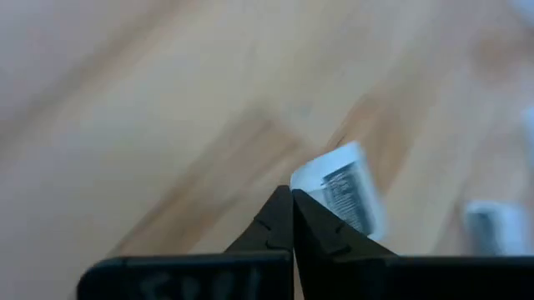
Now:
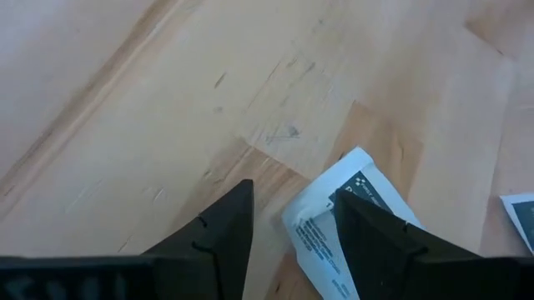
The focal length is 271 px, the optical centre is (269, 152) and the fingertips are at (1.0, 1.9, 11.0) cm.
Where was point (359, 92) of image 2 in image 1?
[370, 83]
